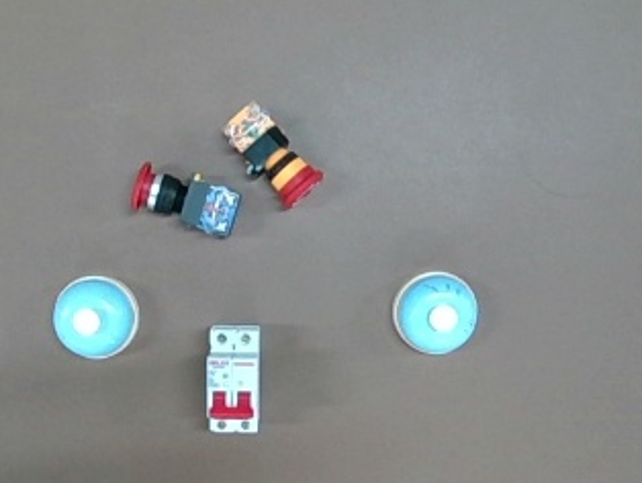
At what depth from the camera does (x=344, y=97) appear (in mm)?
613

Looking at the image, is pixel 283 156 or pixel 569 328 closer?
pixel 283 156

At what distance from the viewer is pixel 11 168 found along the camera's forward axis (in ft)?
1.981

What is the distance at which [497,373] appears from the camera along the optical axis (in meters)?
0.623

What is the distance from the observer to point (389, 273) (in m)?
0.618

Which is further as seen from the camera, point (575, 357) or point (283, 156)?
point (575, 357)

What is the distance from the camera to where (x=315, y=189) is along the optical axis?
2.014 feet

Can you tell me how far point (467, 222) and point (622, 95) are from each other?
0.502 feet

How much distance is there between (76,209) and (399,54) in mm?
274

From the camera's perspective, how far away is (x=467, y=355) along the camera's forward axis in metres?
0.622

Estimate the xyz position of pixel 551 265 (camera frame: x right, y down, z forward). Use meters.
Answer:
(0.179, 0.019, 0.623)

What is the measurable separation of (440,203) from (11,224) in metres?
0.331

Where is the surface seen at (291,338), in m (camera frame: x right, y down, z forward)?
(-0.024, 0.077, 0.616)

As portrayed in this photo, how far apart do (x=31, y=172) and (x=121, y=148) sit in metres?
0.072

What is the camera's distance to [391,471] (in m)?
0.622

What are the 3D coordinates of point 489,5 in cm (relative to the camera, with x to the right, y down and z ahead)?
(12.7, -17.8, 61.6)

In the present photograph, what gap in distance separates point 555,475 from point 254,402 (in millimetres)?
258

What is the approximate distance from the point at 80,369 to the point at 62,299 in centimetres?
6.7

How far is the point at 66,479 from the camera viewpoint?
2.003 ft

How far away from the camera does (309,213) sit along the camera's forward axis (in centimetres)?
61.4
